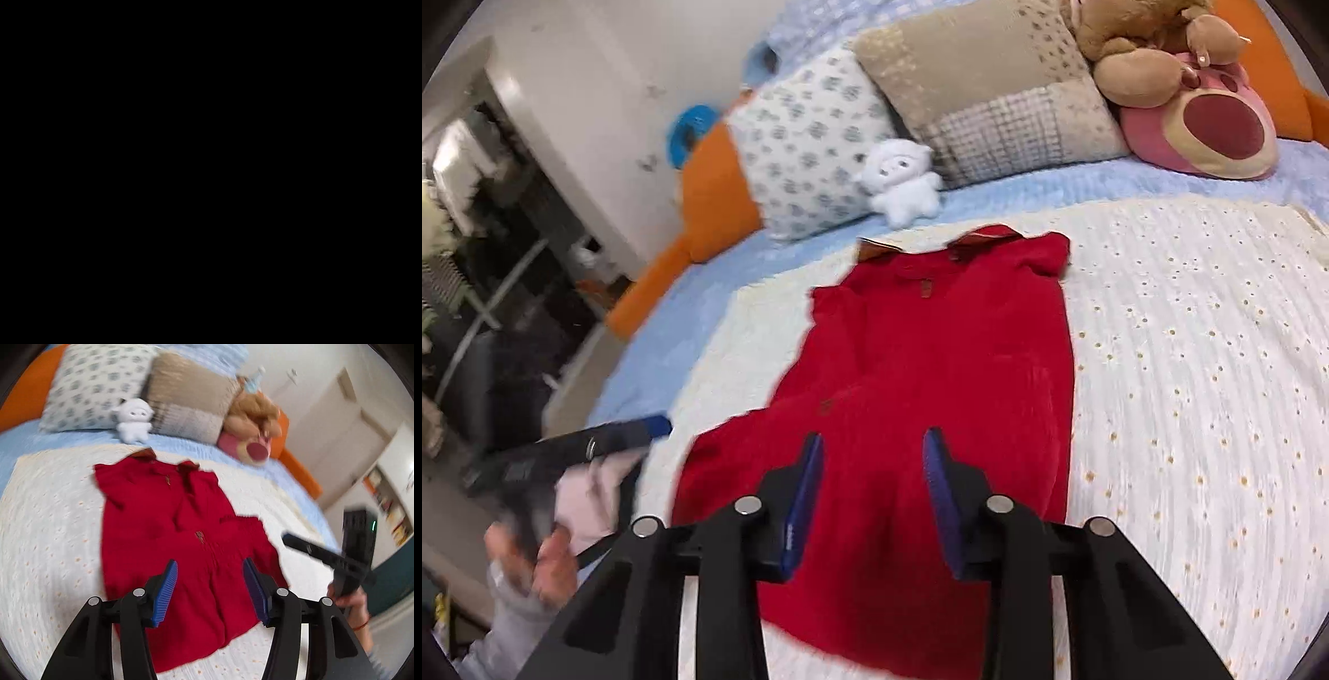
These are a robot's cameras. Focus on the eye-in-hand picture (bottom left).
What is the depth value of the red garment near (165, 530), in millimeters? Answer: It's about 286 mm away.
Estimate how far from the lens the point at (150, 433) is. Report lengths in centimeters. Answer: About 53.5 cm from the camera.
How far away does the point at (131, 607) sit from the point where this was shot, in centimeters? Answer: That's 6.4 cm.
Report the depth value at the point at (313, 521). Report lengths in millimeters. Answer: Depth: 710 mm.
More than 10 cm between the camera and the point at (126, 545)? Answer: yes
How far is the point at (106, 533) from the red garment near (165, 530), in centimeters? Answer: Roughly 10.7 cm in a straight line.
